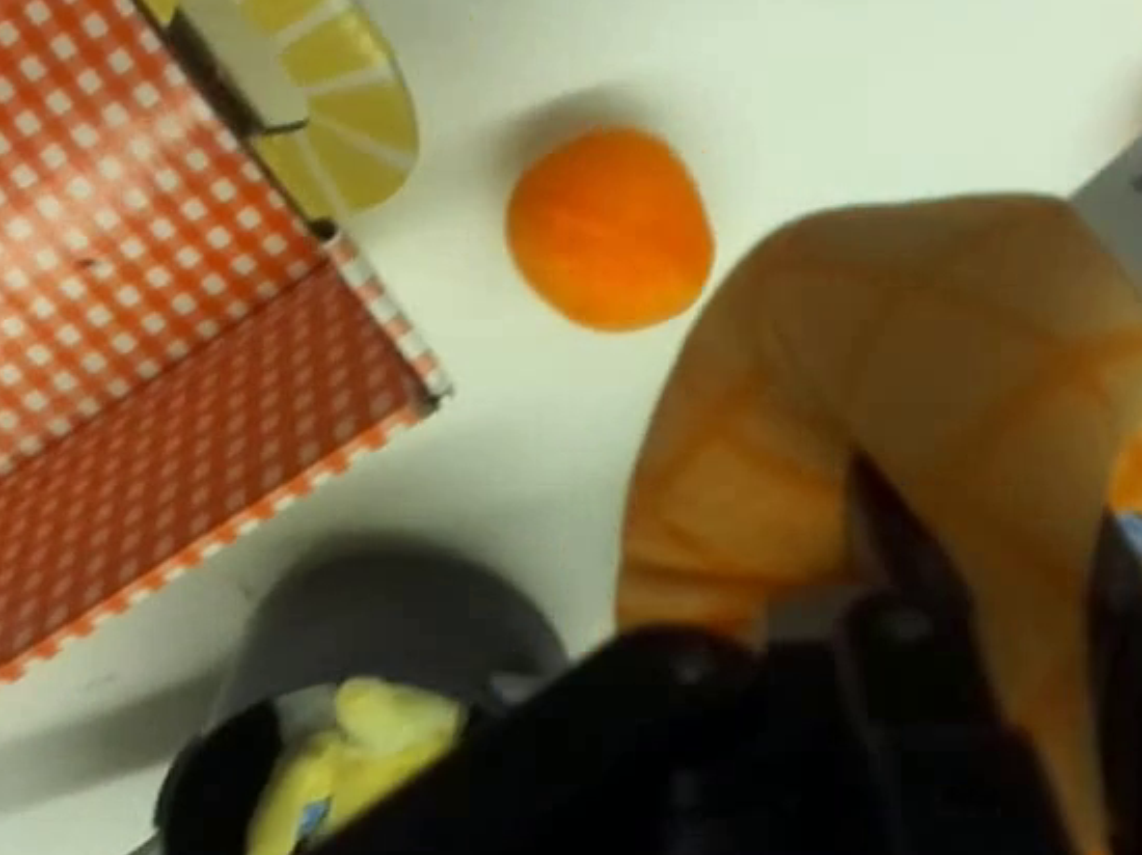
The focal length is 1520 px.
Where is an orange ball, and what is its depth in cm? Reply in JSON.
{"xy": [613, 229], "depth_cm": 39.7}
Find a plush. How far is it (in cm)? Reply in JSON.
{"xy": [960, 349], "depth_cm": 15.7}
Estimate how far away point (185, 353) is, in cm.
43.7
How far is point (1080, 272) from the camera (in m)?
0.165
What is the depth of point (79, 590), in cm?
36.7
